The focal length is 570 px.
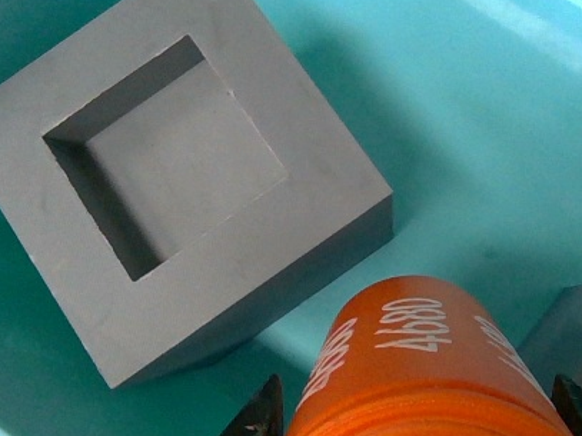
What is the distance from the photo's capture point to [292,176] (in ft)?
0.50

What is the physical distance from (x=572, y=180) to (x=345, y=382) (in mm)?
177

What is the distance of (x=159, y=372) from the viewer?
0.545ft

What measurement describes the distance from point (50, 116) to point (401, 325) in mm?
120

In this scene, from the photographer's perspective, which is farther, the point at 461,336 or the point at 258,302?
the point at 258,302

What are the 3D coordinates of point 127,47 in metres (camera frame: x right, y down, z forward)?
(-0.045, -0.047, 0.168)

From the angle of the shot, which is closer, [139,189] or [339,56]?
[139,189]

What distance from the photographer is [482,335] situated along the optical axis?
0.309 feet

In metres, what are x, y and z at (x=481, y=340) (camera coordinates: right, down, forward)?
(0.031, 0.020, 0.090)

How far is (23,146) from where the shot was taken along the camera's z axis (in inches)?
6.61

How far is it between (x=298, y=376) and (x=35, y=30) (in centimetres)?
14.7

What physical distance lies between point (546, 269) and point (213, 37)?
0.478 ft

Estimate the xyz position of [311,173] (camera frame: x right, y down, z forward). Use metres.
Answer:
(0.005, -0.011, 0.151)

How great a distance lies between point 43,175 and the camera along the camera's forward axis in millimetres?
165

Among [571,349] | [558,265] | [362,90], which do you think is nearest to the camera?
[571,349]

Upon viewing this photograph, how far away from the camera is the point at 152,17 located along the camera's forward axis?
0.17 m

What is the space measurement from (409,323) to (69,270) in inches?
3.96

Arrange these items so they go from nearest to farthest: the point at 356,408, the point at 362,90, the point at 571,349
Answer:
1. the point at 356,408
2. the point at 571,349
3. the point at 362,90

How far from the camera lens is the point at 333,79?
240 millimetres

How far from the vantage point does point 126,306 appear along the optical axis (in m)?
0.15

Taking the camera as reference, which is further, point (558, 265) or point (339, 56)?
point (339, 56)

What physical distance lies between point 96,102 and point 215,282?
0.205ft

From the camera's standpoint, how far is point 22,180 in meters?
0.17
